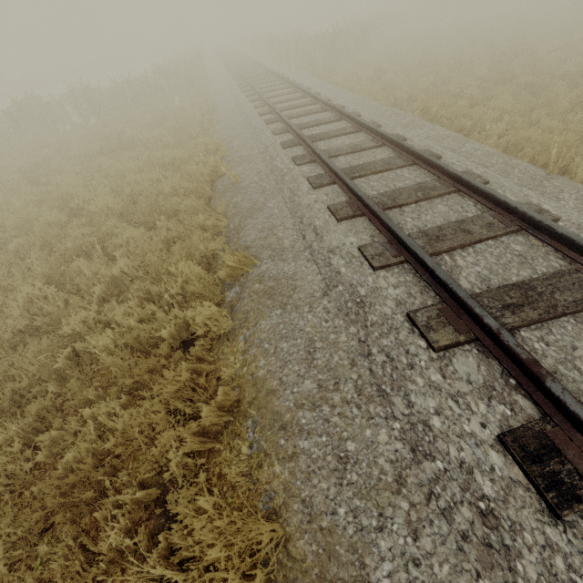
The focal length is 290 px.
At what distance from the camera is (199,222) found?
5652mm

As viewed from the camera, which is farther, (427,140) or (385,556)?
(427,140)

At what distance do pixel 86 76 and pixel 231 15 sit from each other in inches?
1347

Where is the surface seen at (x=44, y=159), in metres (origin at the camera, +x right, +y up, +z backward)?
(-8.41, 4.48, -9.91)

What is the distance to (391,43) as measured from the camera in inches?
776

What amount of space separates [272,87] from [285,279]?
1298 centimetres

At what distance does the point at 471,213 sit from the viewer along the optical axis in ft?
13.3

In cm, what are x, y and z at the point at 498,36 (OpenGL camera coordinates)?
(1163, 1429, -1636)

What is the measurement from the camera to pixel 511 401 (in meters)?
2.22

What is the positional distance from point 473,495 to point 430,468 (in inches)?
10.7

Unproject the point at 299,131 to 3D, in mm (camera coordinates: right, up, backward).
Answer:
(188, 3890, -7094)

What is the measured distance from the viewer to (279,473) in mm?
2316

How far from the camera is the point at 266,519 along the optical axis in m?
2.17

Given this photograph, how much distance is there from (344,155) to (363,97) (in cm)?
612

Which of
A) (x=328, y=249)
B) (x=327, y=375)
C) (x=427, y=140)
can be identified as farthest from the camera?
(x=427, y=140)

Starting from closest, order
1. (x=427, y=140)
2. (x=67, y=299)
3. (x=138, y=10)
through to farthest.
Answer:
1. (x=67, y=299)
2. (x=427, y=140)
3. (x=138, y=10)

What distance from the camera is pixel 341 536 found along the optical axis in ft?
6.30

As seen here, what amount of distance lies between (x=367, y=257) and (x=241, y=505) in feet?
9.27

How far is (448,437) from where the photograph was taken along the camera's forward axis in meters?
2.14

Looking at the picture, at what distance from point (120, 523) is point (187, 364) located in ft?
4.67

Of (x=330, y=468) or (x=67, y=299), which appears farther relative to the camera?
(x=67, y=299)

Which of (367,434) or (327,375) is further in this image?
(327,375)
